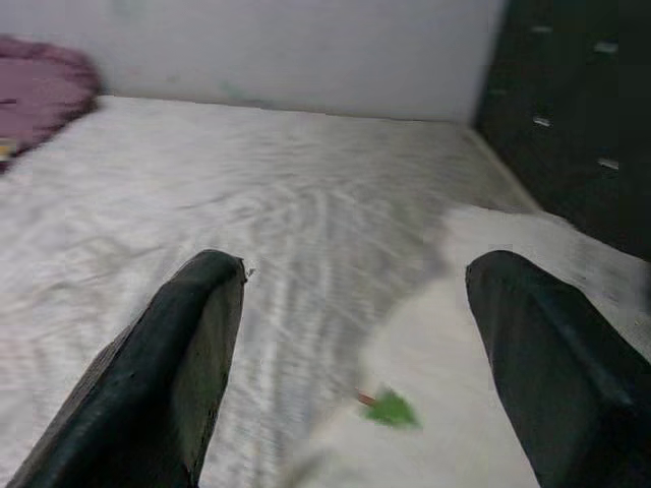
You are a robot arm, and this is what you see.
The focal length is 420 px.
Query: For a two-finger grasp, how wide is the green scrap? (Unit: mm) Reply in plain English.
Result: I'd put it at 42 millimeters.
